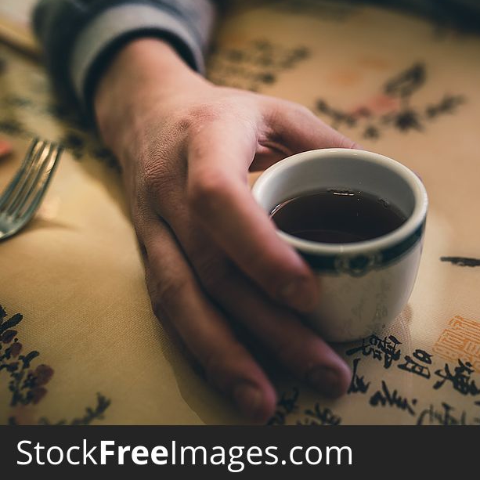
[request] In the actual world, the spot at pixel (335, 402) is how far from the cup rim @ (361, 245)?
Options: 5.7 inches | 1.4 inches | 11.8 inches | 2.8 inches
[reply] 2.8 inches
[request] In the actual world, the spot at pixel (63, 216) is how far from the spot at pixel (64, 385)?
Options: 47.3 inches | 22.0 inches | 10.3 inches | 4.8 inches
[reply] 4.8 inches
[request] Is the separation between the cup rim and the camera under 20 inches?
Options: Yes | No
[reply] Yes
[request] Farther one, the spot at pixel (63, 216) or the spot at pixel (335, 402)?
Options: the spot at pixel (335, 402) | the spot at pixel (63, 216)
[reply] the spot at pixel (63, 216)
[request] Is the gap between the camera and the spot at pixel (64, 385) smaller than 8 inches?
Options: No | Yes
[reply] No
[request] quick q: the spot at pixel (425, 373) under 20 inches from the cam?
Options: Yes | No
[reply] Yes
